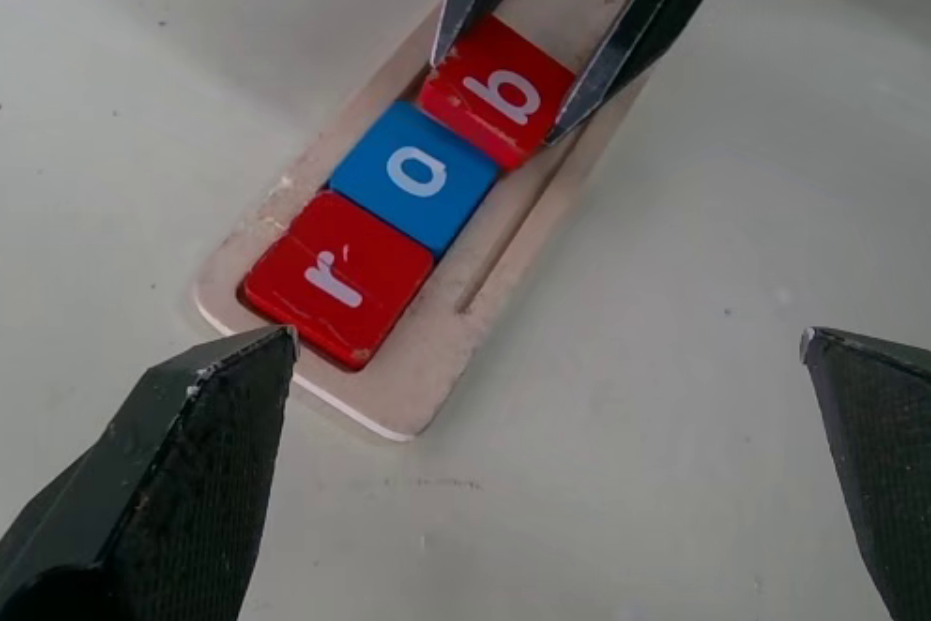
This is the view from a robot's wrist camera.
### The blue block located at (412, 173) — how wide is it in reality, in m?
around 0.031m

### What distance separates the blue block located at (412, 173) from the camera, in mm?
around 173mm

